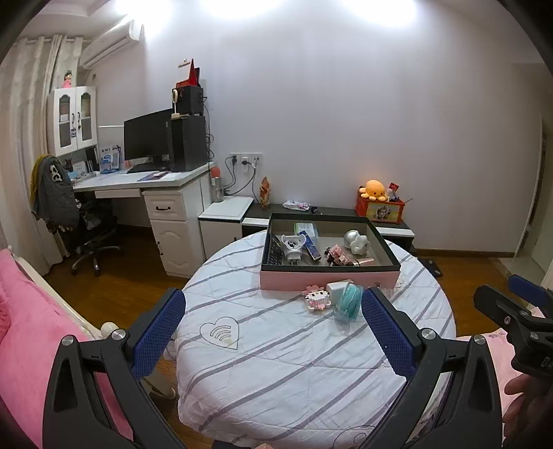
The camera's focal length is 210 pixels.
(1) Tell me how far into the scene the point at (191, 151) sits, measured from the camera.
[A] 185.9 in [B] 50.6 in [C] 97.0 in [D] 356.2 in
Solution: [B] 50.6 in
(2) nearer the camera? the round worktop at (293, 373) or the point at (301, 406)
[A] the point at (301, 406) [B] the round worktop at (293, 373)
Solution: [A] the point at (301, 406)
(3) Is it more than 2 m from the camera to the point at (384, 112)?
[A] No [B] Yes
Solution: [A] No
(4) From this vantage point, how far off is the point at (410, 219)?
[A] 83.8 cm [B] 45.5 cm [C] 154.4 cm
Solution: [C] 154.4 cm
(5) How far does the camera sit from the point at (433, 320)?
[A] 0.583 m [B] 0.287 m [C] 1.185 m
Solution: [B] 0.287 m
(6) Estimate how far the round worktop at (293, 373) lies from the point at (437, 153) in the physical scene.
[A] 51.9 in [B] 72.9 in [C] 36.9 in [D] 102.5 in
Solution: [B] 72.9 in
